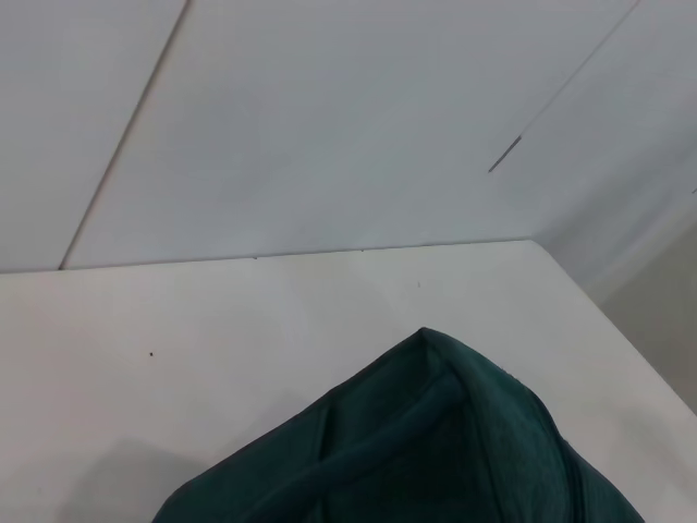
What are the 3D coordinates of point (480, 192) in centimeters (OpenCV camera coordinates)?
(13.6, -7.1, 65.1)

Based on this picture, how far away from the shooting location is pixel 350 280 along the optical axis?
1.868 feet

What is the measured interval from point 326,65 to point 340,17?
0.03 meters

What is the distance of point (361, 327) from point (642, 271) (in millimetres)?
1153

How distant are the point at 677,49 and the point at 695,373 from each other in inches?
40.21

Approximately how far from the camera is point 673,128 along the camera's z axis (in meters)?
0.81

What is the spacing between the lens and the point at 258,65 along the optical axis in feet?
1.15

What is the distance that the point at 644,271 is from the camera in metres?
1.48

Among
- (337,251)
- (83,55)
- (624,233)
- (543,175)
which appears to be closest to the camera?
(83,55)

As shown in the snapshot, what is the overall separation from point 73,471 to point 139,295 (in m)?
0.13

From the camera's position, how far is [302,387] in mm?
447

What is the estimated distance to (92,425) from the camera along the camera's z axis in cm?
34.1

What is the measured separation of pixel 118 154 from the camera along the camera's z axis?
0.35 m

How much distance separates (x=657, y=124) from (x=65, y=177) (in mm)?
669

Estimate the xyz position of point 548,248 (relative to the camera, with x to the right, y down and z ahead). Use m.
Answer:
(0.297, -0.023, 0.957)

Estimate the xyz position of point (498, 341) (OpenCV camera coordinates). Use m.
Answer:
(0.152, 0.075, 0.646)

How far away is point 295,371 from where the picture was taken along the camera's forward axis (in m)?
0.46

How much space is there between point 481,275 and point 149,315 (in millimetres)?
415

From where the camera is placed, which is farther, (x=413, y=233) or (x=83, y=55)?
(x=413, y=233)

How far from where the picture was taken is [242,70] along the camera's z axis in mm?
346

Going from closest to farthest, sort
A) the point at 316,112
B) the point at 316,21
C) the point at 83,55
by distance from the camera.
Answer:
the point at 83,55 < the point at 316,21 < the point at 316,112

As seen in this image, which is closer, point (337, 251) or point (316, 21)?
point (316, 21)

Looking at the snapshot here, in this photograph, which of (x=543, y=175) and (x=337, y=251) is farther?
(x=543, y=175)
